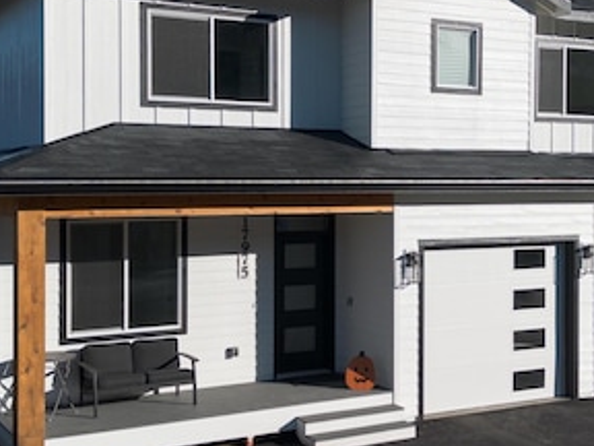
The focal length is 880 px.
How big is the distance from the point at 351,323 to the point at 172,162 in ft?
11.0

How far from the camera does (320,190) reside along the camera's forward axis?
983 cm

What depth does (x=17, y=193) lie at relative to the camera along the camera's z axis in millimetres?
8534

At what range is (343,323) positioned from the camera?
11.7 m

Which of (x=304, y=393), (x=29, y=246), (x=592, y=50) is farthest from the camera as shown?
(x=592, y=50)

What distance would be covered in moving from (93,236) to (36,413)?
2.45 metres

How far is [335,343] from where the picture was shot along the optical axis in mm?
11837

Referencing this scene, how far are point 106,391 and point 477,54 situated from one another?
645 centimetres

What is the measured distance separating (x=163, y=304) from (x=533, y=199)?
4882 mm

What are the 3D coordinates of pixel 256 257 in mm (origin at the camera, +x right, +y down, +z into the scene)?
(-496, 430, 11432)

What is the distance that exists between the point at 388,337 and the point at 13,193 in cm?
461

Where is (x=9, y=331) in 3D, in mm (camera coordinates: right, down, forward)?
(-3161, 1189, 10294)

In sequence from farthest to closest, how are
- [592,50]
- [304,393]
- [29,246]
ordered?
[592,50] → [304,393] → [29,246]

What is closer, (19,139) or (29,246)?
(29,246)

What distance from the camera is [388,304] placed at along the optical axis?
34.9 ft

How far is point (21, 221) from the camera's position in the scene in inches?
347

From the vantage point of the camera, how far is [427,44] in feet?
38.2

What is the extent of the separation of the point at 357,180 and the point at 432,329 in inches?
92.4

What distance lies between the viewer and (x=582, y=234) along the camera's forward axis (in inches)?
455

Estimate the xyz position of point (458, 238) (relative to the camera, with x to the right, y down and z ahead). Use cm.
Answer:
(205, 20, 1092)

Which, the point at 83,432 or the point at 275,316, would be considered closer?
the point at 83,432

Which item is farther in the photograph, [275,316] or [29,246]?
[275,316]

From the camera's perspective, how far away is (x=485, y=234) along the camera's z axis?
1106 cm
